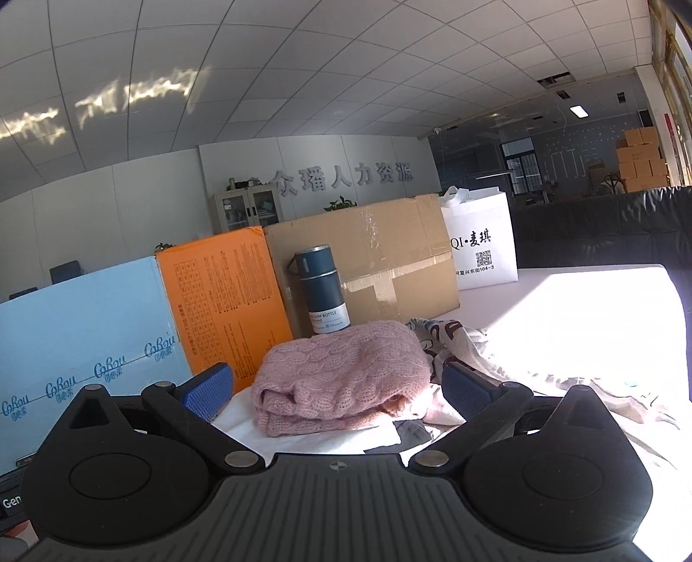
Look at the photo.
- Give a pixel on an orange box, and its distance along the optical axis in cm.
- (229, 303), 55.1 centimetres
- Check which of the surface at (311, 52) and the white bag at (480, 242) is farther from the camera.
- The surface at (311, 52)
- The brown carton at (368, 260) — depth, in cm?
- Approximately 66.3 centimetres
